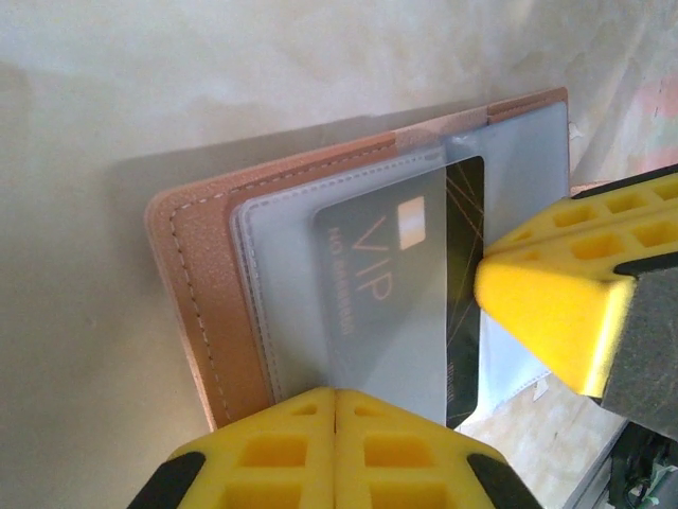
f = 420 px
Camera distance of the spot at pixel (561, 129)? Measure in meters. 0.137m
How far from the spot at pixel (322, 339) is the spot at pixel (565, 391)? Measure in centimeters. 18.4cm
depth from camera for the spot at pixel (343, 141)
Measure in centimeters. 9.5cm
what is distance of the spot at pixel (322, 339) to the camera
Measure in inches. 3.4in
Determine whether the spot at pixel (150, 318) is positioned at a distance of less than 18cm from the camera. yes
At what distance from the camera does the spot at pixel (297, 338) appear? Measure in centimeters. 8.4cm
